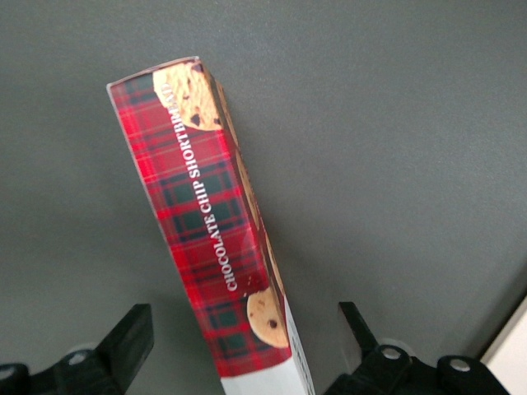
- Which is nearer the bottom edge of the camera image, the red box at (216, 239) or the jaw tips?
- The jaw tips.
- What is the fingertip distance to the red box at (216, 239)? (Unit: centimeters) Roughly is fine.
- 4 centimeters.
